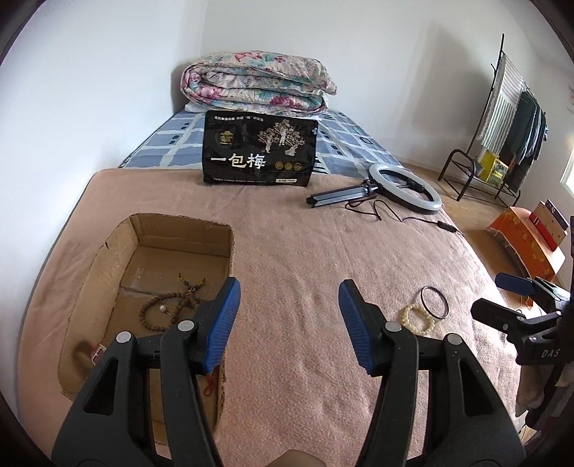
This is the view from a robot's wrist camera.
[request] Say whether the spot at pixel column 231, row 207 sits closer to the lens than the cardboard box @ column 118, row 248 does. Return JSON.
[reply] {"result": false}
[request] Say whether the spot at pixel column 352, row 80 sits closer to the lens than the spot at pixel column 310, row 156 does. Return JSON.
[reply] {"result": false}
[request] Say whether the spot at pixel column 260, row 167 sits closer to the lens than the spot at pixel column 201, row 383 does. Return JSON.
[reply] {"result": false}
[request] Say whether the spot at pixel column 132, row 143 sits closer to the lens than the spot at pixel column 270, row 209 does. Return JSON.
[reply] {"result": false}
